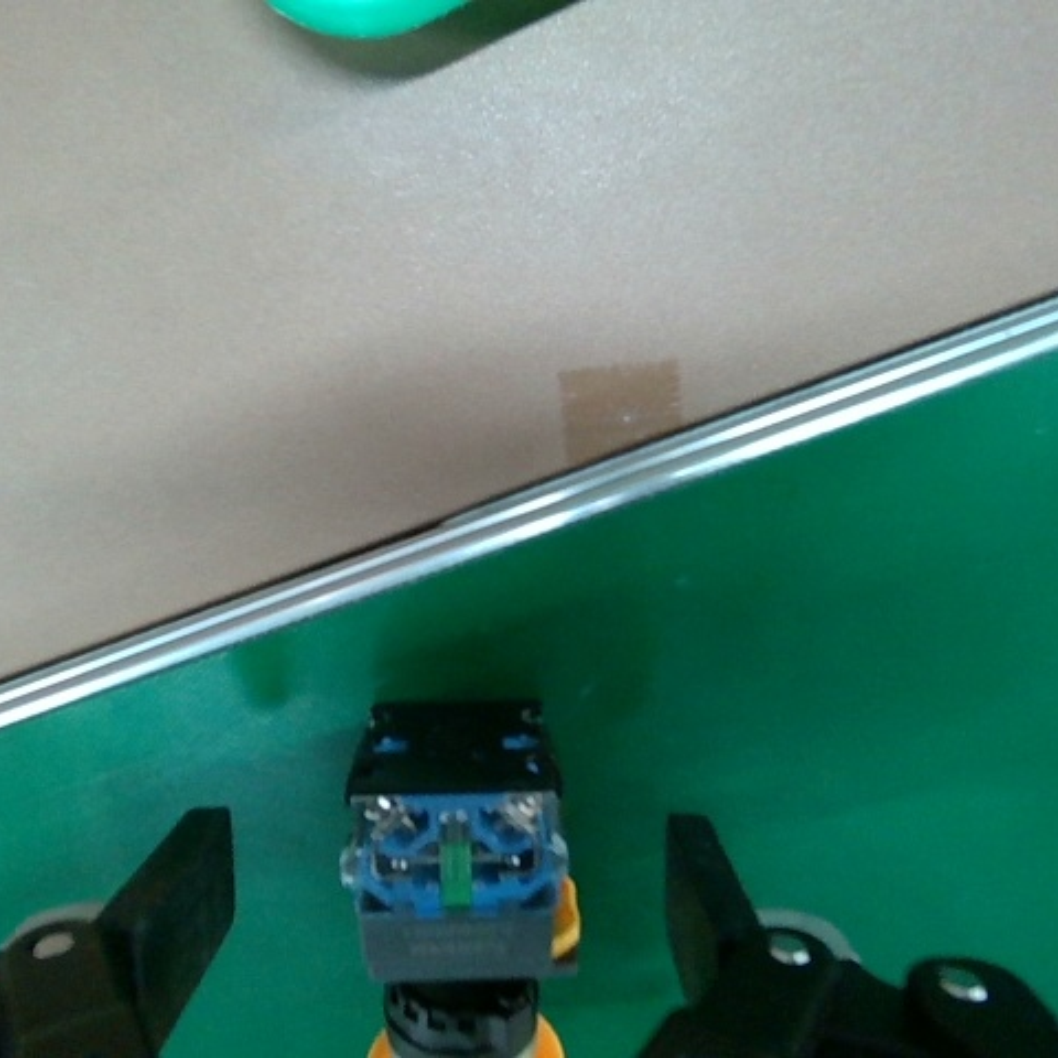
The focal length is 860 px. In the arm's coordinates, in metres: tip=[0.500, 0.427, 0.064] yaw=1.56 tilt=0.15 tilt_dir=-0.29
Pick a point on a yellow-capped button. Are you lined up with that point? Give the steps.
Yellow-capped button: pixel (457, 867)
Going straight down, the gripper lands at: (456, 843)
Gap right in the picture ≈ 0.003 m
Gap up in the picture ≈ 0.015 m (measured parallel to the ground, though from here the point appears below the landing spot)
Picture right, in the arm's axes = (cos(yaw), sin(yaw)) = (cos(1.56), sin(1.56)) = (0.011, 1.000)
Picture up, in the arm's axes = (-sin(yaw), cos(yaw)) = (-1.000, 0.011)
Move = gap right × picture right + gap up × picture up = 0.003 × (0.011, 1.000) + 0.015 × (-1.000, 0.011) = (-0.015, 0.003) m
Target = tip + move = (0.500, 0.427) + (-0.015, 0.003) = (0.485, 0.430) m
Length of the move = √((-0.015)² + 0.003²) = 0.015 m
Lined up (within 0.02 m)? 0.015 < 0.02, so yes
